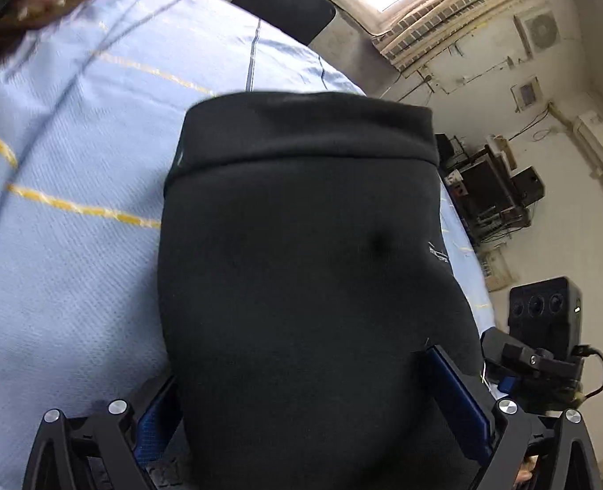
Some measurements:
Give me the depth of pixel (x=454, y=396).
Approximately 7.3 cm.
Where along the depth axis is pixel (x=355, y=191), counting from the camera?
Approximately 11.0 cm.
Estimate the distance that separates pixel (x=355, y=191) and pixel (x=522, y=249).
Approximately 184.5 cm.
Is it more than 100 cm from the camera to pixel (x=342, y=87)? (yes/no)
No.
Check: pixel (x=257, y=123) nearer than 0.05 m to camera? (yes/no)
No.
